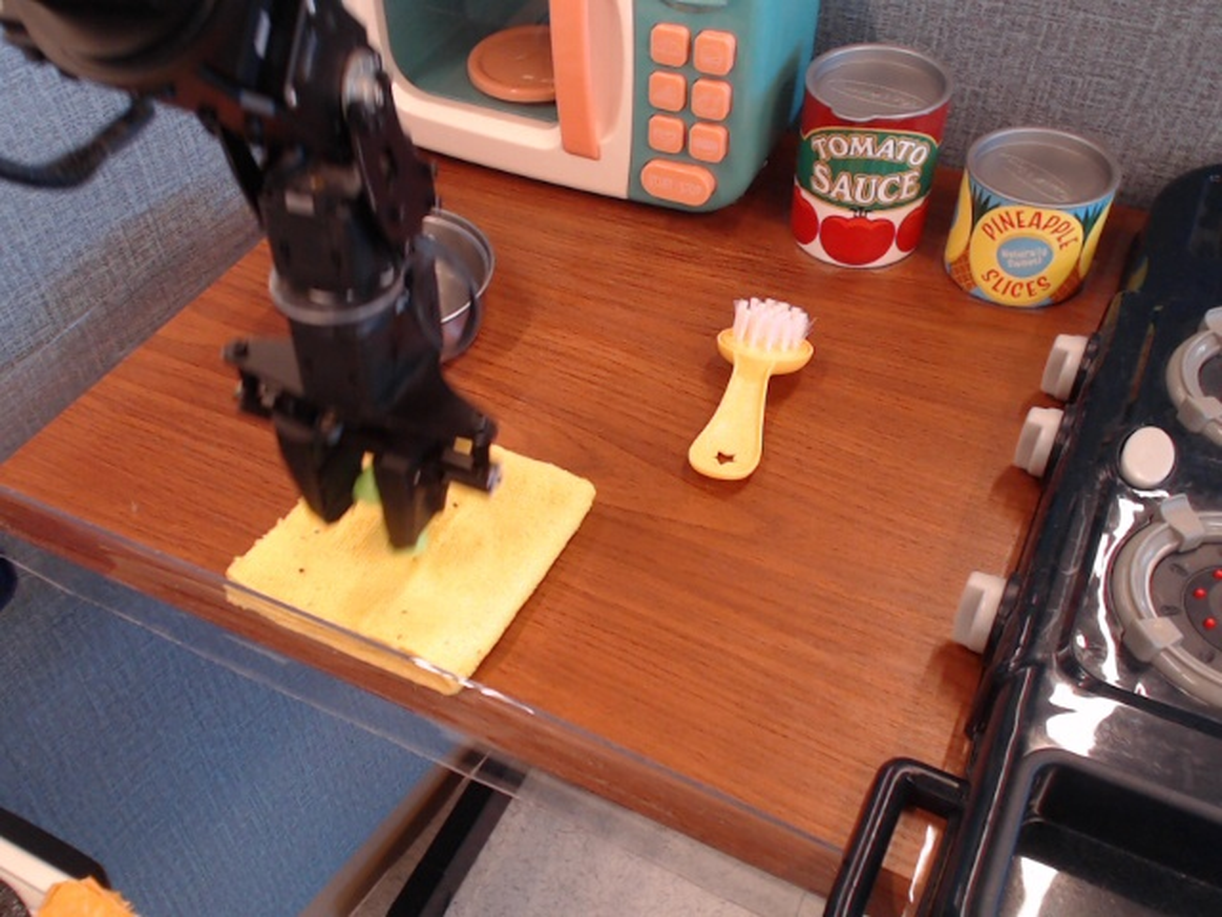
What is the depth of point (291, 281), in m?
0.34
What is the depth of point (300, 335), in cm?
35.8
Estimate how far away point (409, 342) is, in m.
0.38
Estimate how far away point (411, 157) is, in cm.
33.1
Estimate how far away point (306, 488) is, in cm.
41.2
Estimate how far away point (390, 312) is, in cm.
35.9
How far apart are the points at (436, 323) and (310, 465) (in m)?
0.07
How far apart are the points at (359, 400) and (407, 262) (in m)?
0.05
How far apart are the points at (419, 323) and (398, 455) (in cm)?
4.4
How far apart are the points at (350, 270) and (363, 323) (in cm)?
1.8
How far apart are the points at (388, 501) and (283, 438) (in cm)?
4.2
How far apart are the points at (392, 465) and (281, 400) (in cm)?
5.0
